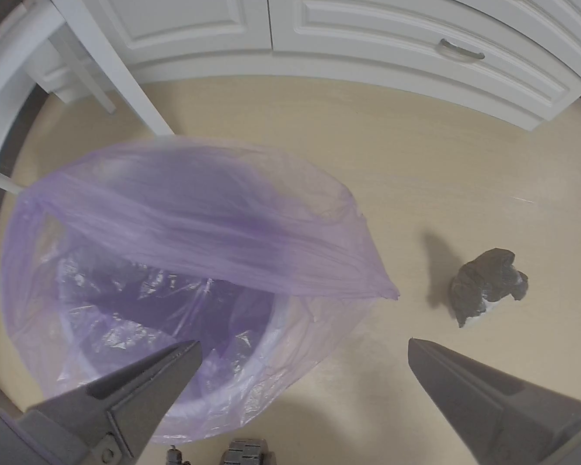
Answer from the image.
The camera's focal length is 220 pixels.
[INFO] nearest pick (pixel (235, 100), pixel (254, 390)): Pixel (254, 390).
[INFO] pixel (242, 344) distance from lens: 14.2 centimetres.
[INFO] deeper object, pixel (381, 126) vs pixel (279, 423): Pixel (381, 126).
[INFO] pixel (275, 339)/pixel (283, 49) farther from lens: Pixel (283, 49).
